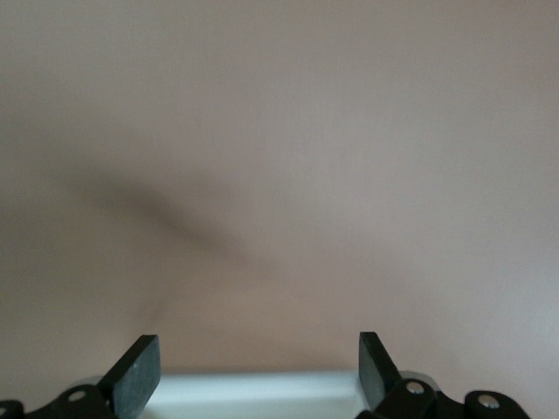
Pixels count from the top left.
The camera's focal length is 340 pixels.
I'm trying to figure out if point (507, 385) or point (25, 78) is closer to the camera. Which? Point (25, 78)
Quick one: depth of point (121, 339)? 36.6 cm
Range to point (196, 226)? 35.1 cm
How far back from the lens is point (134, 266)? 35.2 cm
Please determine how far apart point (504, 245) and point (269, 392) are. 32.1 cm
